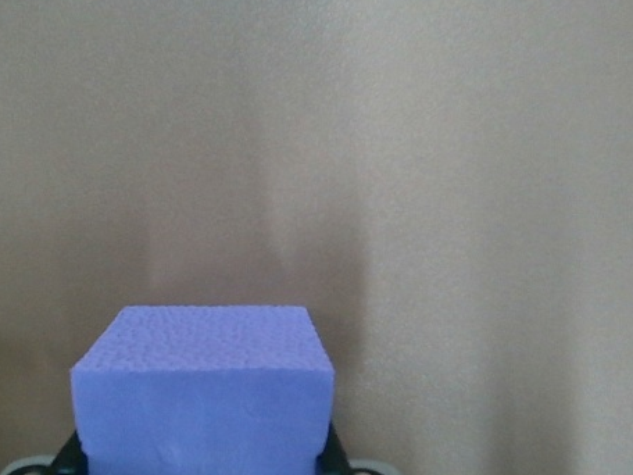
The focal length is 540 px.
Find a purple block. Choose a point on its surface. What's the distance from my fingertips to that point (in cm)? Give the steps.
Where the fingertips would meet: at (209, 449), depth ≈ 16.4 cm
Purple block: at (203, 403), depth ≈ 12.2 cm
Ahead = object depth - fingertip depth = 12.2 - 16.4 = -4.2 cm
Right of the fingertips ≈ 0.1 cm
Down from the fingertips ≈ -2.7 cm
Total distance = √(ahead² + right² + down²) = √((-4.2)² + 0.1² + (-2.7)²) = 5.0 cm
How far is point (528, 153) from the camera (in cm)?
16.9
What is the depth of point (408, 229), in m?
0.17
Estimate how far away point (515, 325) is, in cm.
17.6
